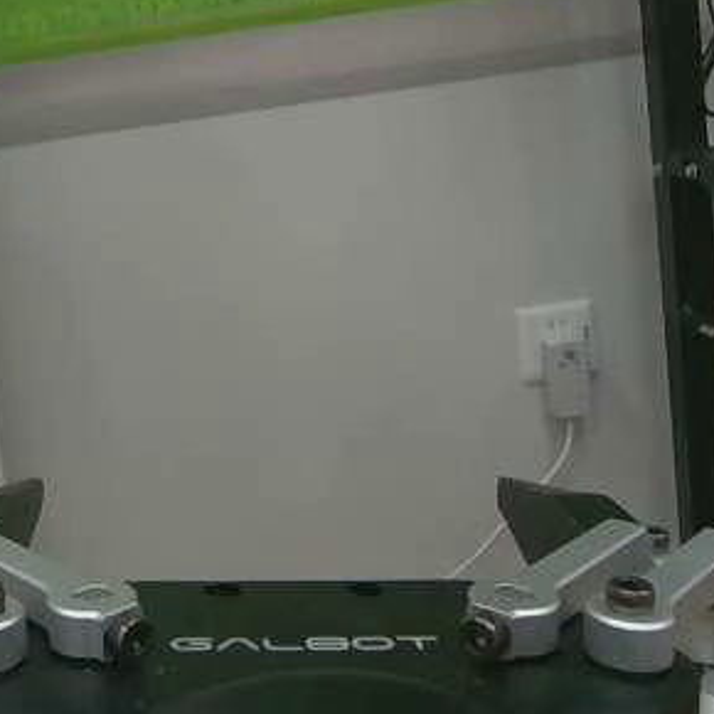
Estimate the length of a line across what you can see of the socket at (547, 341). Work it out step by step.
True size: about 8.2 cm
Edges: (519, 344), (595, 337)
Apparent size = sqrt((595 - 519)^2 + (344 - 337)^2) = 76 px
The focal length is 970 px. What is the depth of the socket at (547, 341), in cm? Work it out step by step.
Depth = focal length * true size / apparent size = 970 * 8.2 / 76 = 104.7 cm
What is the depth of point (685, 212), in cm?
93.0
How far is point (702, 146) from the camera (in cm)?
90.8
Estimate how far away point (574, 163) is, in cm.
104.6
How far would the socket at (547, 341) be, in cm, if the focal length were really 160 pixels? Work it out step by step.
Depth = focal length * true size / apparent size = 160 * 8.2 / 76 = 17.3 cm
